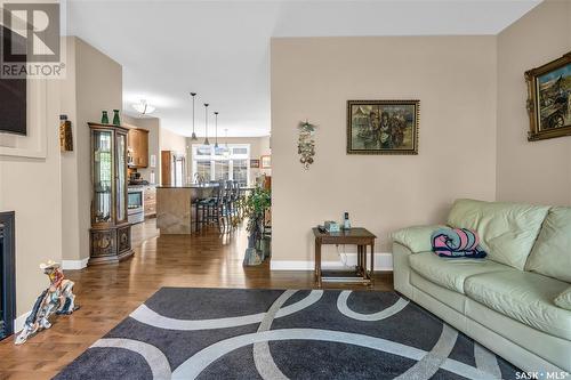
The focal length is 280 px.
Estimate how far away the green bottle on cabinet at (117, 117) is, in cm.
397.4
